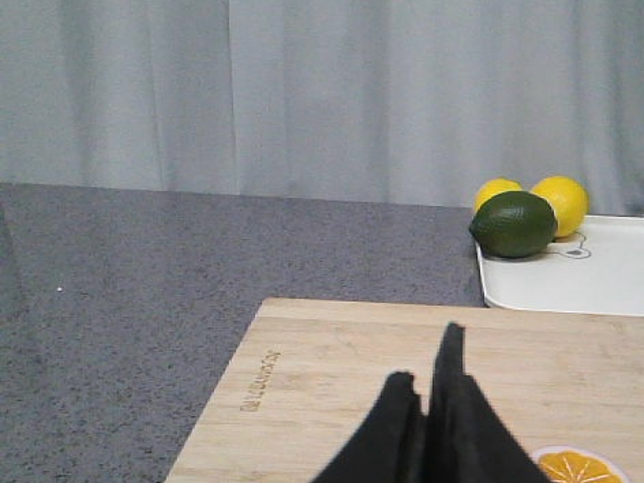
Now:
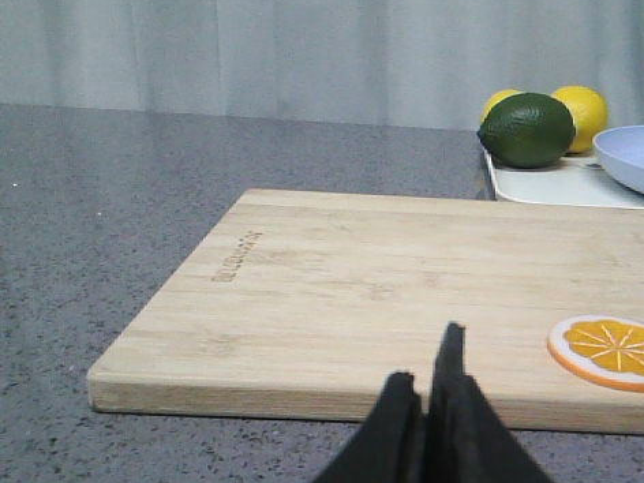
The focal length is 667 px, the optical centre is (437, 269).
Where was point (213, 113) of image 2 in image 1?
[229, 193]
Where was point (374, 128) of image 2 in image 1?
[376, 207]
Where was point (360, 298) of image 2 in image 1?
hidden
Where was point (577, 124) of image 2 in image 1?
[559, 217]
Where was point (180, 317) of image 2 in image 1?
[217, 452]
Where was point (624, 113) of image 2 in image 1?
[606, 194]
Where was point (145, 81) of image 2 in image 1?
[167, 165]
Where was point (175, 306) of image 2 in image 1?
[212, 440]
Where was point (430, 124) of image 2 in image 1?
[428, 202]
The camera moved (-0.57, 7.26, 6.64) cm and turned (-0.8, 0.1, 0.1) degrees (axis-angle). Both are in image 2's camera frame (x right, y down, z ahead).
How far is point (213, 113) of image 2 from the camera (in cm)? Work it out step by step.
Same point in image 1: (229, 193)
Lens distortion: small
With the camera's turn undone = (229, 193) rotated by (0.8, -0.1, -0.1) degrees = (227, 184)
Parallax in y = 184 − 113 = 71 px
Pixels from centre = 184 − 269 = -85 px
Depth = (focal length × move down − pixels from centre × move ahead) ÷ parallax = (667 × 7.26 − (-85) × 6.64) ÷ 71 = (4842.42 − (-564.4)) ÷ 71 = 5406.82 ÷ 71 = 76.2 cm
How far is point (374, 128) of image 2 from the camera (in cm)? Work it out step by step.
Same point in image 1: (376, 207)
Lens distortion: small
With the camera's turn undone = (376, 207) rotated by (0.8, -0.1, -0.1) degrees = (375, 198)
Parallax in y = 198 − 128 = 70 px
Pixels from centre = 198 − 269 = -71 px
Depth = (focal length × move down − pixels from centre × move ahead) ÷ parallax = (667 × 7.26 − (-71) × 6.64) ÷ 70 = (4842.42 − (-471.44)) ÷ 70 = 5313.86 ÷ 70 = 75.9 cm
